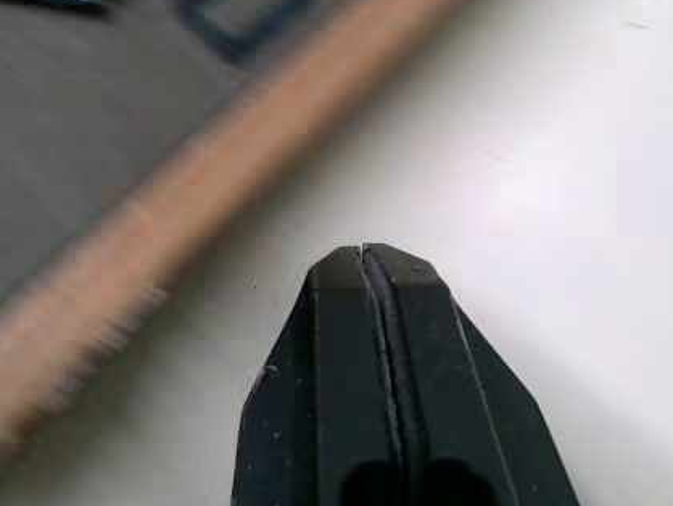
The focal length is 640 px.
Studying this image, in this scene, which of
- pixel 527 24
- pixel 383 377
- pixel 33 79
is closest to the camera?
pixel 383 377

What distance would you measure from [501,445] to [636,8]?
0.112m

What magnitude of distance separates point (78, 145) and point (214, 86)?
0.023 metres

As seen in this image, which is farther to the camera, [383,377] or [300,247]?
[300,247]

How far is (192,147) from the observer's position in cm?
9.3

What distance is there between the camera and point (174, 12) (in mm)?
102

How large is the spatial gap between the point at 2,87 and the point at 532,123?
0.306 ft

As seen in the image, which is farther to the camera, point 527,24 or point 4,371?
point 527,24

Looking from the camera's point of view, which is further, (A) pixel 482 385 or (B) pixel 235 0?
(B) pixel 235 0

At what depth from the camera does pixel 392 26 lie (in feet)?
0.345

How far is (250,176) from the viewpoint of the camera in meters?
0.092

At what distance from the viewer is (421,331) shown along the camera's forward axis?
7.1 centimetres

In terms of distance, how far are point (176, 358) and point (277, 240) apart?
25 mm

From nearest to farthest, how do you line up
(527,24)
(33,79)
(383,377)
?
(383,377)
(33,79)
(527,24)

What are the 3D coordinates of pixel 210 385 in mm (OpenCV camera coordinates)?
(-19, 19, 94)

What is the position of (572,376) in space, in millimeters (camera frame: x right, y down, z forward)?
(37, 19, 103)

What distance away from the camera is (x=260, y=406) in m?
0.068

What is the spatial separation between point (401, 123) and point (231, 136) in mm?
39

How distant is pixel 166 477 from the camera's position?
88 mm

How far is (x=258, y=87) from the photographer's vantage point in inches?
3.88

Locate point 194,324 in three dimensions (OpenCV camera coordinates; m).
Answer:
(-0.022, 0.011, 0.097)

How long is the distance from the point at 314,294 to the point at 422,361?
0.015m

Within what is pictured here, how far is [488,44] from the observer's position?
0.422 ft
